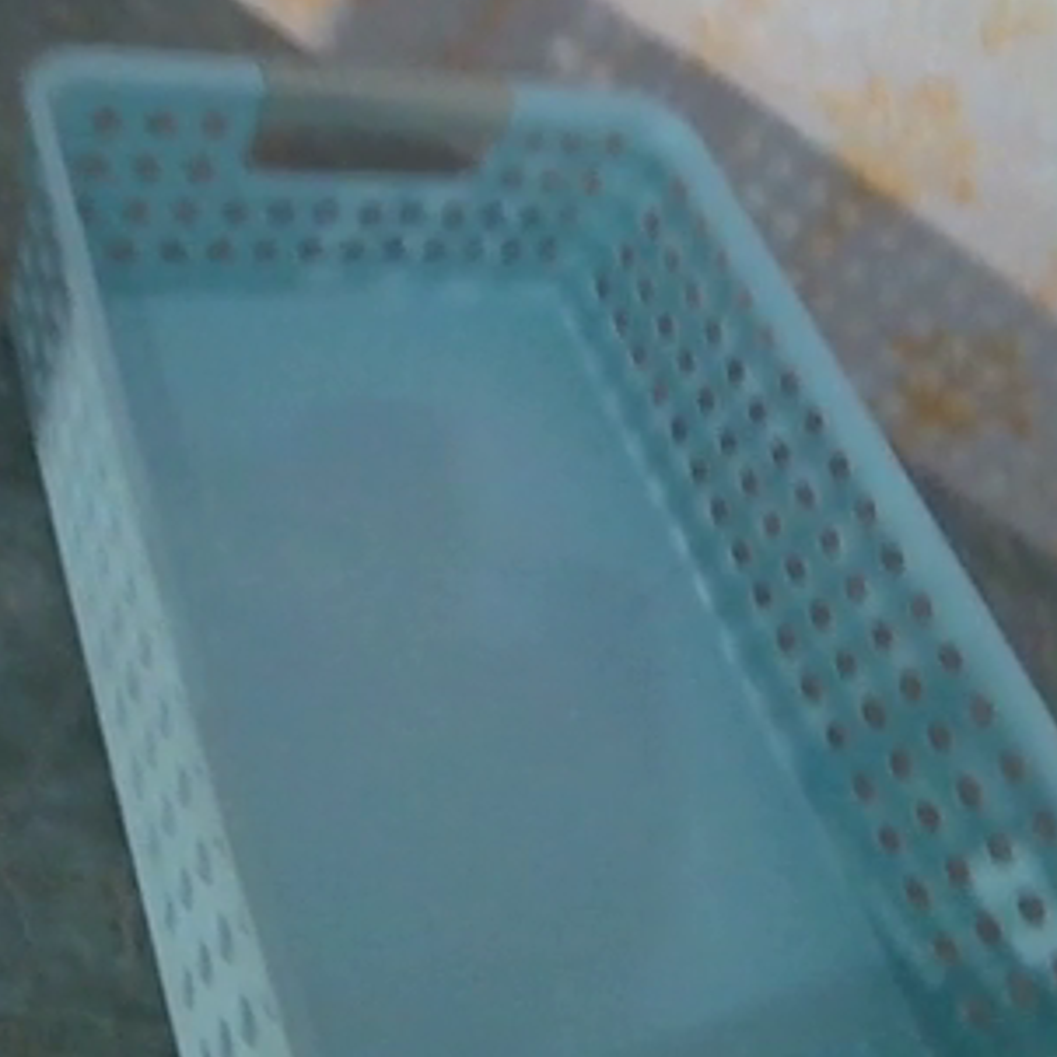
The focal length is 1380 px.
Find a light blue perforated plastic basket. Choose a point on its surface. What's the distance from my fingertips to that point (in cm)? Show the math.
Where the fingertips would meet: pixel (473, 856), depth ≈ 9.4 cm
Light blue perforated plastic basket: pixel (607, 806), depth ≈ 36.2 cm
Forward = object depth − fingertip depth = 36.2 − 9.4 = 26.8 cm
Right of the fingertips ≈ 3.9 cm
Down from the fingertips ≈ 8.7 cm
Total distance = √(forward² + right² + down²) = √(26.8² + 3.9² + 8.7²) = 28.4 cm
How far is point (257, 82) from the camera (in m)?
0.362
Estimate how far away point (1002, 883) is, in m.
0.339
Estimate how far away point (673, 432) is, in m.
0.437
